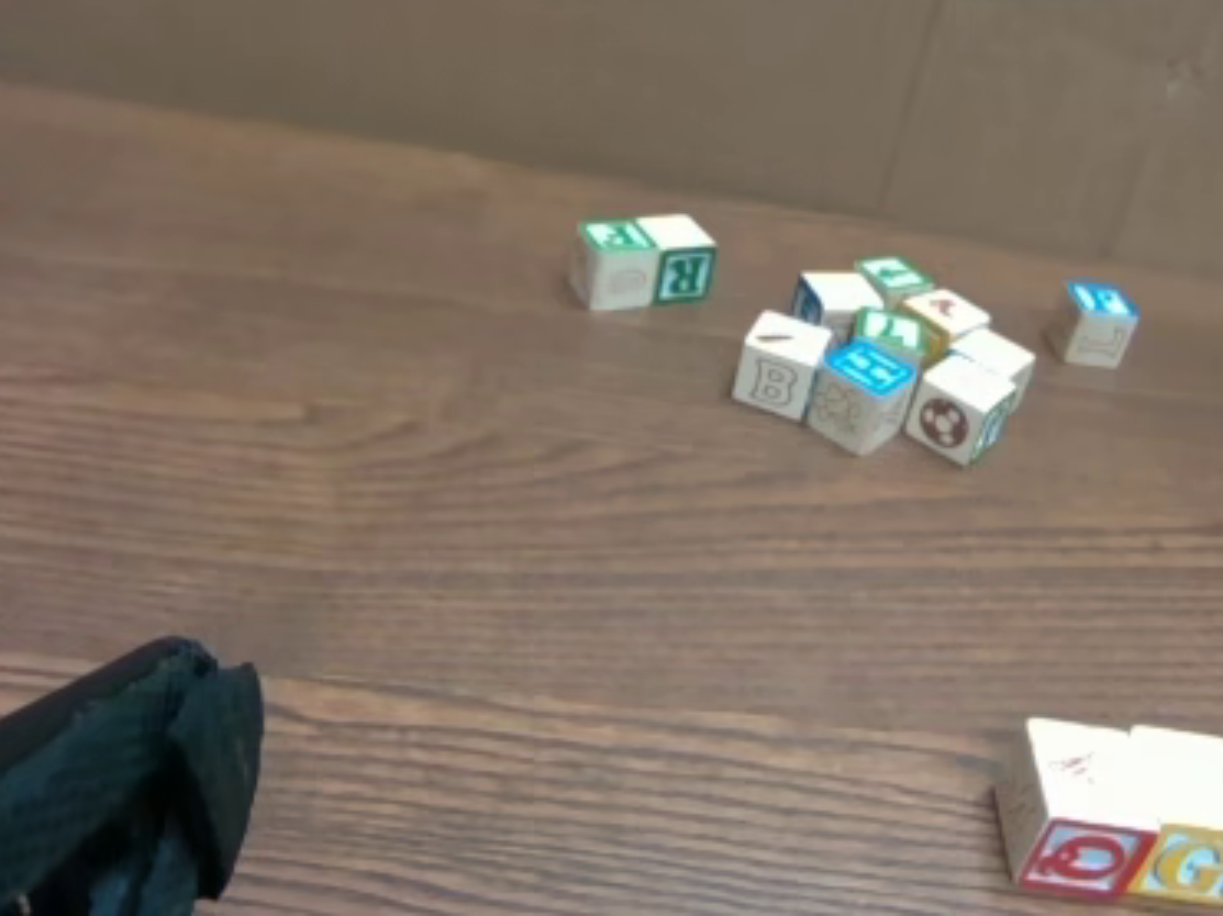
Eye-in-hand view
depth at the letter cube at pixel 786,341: 435 mm
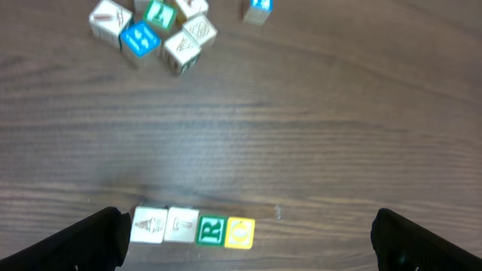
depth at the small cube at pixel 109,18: 245 mm
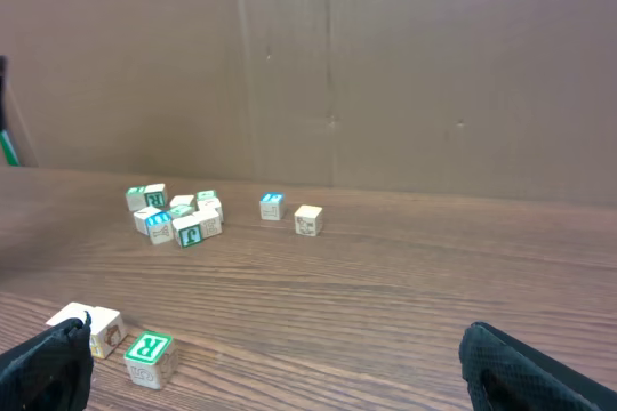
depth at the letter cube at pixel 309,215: 494 mm
